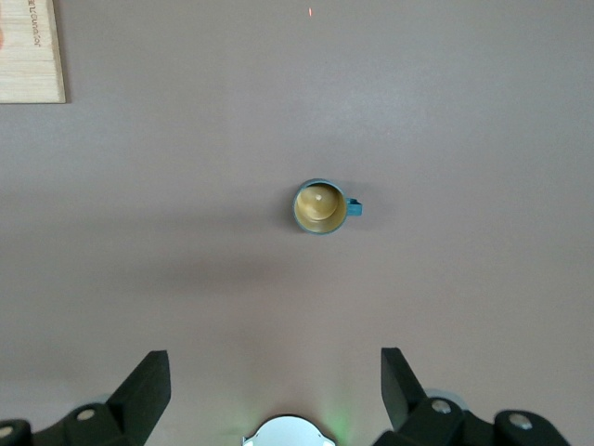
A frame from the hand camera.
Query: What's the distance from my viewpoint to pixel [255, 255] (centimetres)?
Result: about 65.6 cm
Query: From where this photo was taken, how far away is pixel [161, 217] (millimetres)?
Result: about 647 mm
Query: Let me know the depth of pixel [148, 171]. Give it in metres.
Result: about 0.631 m
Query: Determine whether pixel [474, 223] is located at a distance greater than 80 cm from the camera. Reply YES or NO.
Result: NO
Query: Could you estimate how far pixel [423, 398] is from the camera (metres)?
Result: about 0.114 m
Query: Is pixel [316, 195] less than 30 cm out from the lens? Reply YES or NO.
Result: NO
